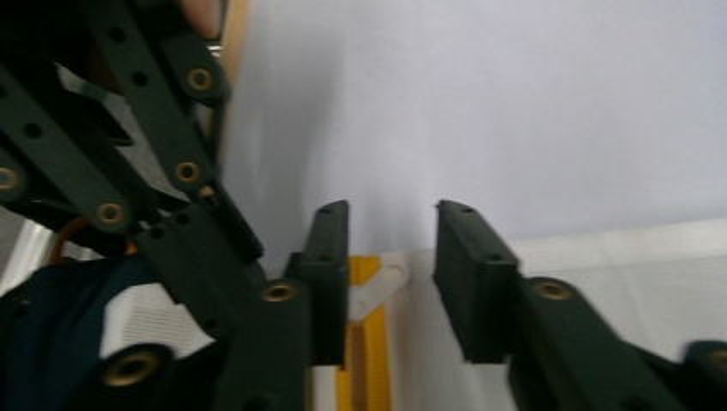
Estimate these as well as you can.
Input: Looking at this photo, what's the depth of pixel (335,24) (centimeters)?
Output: 16.3
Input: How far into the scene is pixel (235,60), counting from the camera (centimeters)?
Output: 16.2
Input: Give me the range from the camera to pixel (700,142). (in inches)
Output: 4.8
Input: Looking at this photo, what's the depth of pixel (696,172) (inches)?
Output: 4.7
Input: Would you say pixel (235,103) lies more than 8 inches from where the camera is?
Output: no
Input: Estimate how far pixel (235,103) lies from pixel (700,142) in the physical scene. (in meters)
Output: 0.169
